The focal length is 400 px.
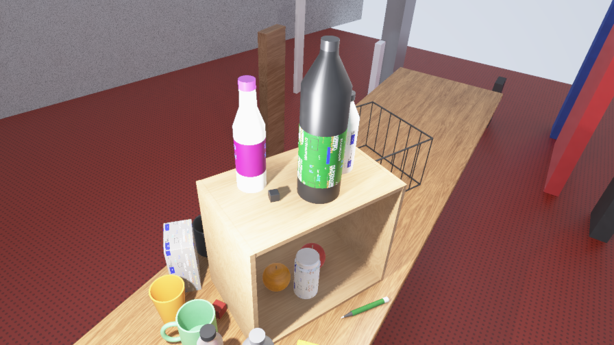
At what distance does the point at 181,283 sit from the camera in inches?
35.08

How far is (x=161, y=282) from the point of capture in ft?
2.943

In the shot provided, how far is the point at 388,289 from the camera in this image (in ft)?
3.348

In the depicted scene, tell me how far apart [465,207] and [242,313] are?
7.171 ft

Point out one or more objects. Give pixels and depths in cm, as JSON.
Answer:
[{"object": "bottle", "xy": [249, 139], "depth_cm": 73.2}, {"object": "box", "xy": [182, 253], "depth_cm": 90.6}, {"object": "cube", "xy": [273, 195], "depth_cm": 77.8}, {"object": "jar", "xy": [306, 273], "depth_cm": 91.2}]

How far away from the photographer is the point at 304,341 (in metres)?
0.869

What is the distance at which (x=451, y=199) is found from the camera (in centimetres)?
273.9

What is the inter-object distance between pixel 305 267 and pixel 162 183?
2.081 meters

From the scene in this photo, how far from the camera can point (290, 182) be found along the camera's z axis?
0.841 meters

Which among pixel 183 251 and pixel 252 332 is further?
pixel 183 251

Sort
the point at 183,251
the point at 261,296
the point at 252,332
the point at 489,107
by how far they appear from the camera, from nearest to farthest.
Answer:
1. the point at 252,332
2. the point at 183,251
3. the point at 261,296
4. the point at 489,107

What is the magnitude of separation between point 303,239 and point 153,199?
1.770 m

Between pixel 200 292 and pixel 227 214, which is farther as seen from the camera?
pixel 200 292

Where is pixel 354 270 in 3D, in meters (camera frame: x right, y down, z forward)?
(0.124, 0.257, 1.052)

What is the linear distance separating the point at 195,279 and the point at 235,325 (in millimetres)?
147

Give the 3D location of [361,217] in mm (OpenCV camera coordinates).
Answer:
(138, 113, 1018)

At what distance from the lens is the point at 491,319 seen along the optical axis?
200.8 cm

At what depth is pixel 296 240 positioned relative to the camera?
3.701 ft
